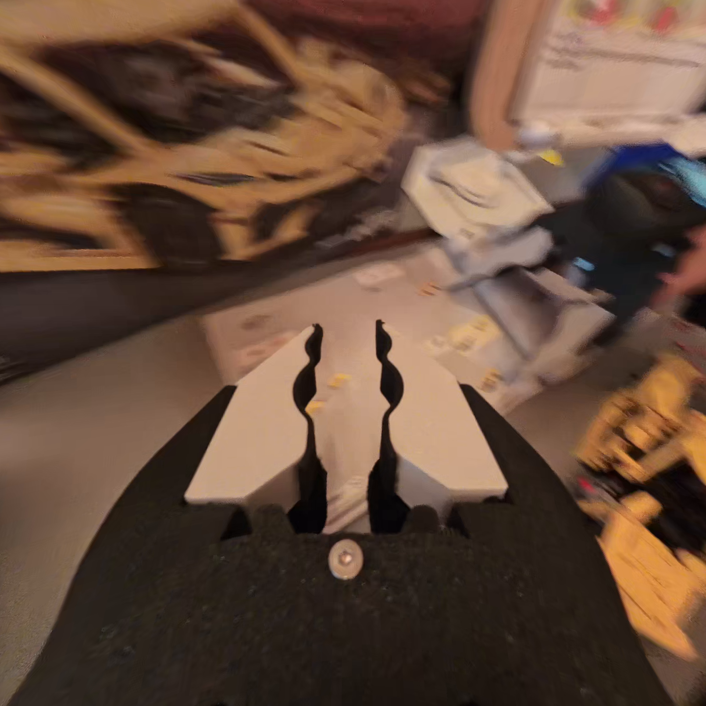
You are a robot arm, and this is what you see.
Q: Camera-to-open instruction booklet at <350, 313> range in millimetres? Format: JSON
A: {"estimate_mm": 285}
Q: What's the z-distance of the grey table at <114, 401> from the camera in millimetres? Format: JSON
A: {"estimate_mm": 211}
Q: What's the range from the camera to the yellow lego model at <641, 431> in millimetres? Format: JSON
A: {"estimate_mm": 261}
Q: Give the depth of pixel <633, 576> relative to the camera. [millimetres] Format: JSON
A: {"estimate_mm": 212}
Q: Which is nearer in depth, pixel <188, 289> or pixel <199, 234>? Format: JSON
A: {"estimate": "pixel <199, 234>"}
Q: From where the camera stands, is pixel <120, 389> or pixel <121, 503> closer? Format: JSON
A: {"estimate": "pixel <121, 503>"}
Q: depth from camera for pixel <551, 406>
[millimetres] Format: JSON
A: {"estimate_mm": 301}
